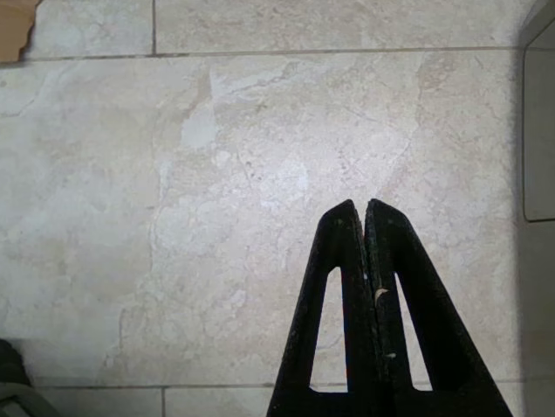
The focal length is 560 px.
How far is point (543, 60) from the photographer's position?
470 mm

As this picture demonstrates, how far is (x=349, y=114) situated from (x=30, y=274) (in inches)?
14.13

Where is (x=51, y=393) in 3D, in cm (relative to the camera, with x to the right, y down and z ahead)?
(-22.7, 18.8, 58.1)

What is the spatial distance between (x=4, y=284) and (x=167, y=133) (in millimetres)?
226

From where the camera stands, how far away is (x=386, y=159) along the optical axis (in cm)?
56.2

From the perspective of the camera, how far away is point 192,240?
22.68 inches

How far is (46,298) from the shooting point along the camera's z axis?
0.586 metres

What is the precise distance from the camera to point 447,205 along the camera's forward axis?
1.820 feet

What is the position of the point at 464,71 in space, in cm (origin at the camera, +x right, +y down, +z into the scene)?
(18.7, -13.6, 55.9)

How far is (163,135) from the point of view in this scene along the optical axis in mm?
583

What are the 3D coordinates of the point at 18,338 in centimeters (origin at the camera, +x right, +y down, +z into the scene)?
(-26.0, 13.2, 58.7)

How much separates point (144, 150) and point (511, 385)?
0.437 meters

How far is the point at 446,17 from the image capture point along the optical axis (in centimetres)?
56.3

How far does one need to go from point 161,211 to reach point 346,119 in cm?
20.6

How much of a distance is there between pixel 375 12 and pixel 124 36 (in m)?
0.253

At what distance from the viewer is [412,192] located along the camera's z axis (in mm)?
559

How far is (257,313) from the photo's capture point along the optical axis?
1.863 ft

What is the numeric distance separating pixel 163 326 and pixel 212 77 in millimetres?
254
